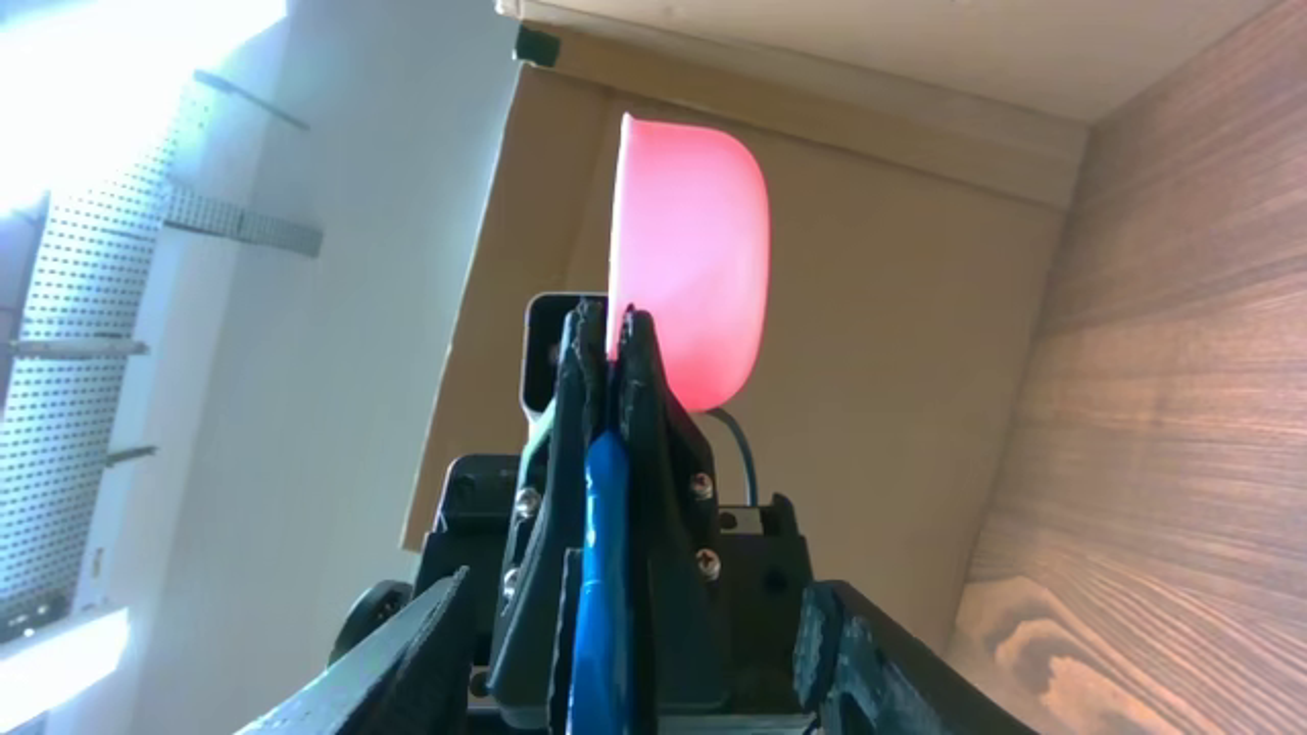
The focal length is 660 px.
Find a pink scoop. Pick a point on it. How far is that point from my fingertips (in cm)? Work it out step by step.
Where the fingertips would meet: at (645, 609), depth ~ 9.5 cm
Pink scoop: at (691, 231), depth ~ 13.6 cm
Ahead = object depth - fingertip depth = 13.6 - 9.5 = 4.1 cm
Right of the fingertips ~ 0.9 cm
Down from the fingertips ~ -6.2 cm
Straight-line distance = sqrt(ahead**2 + right**2 + down**2) = sqrt(4.1**2 + 0.9**2 + (-6.2)**2) = 7.5 cm
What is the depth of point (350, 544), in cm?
223.8
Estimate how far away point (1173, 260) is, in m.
0.604
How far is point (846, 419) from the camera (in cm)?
84.4
